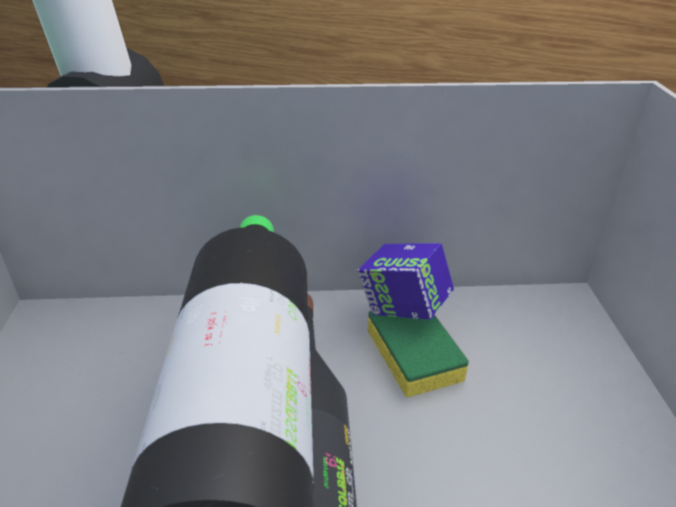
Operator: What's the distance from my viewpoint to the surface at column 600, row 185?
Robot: 0.547 m
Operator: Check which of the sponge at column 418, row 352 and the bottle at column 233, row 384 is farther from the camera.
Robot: the sponge
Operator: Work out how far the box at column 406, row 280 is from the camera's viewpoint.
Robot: 0.487 m
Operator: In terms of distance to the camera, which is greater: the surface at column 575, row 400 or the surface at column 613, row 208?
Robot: the surface at column 613, row 208
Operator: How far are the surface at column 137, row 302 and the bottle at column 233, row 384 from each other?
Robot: 0.339 m
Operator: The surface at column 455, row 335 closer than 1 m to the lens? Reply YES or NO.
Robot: YES
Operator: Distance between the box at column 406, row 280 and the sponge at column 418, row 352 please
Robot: 0.064 m
